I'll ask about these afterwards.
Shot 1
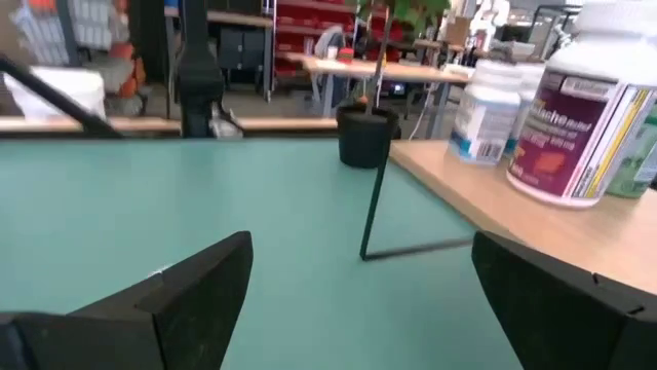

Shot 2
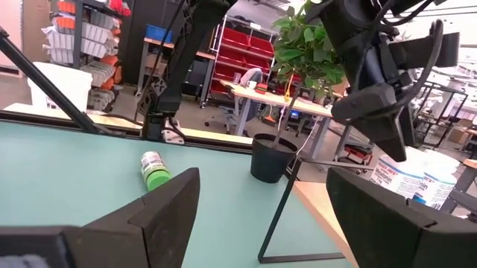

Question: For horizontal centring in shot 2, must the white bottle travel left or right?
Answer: left

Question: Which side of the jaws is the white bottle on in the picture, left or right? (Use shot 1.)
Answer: right

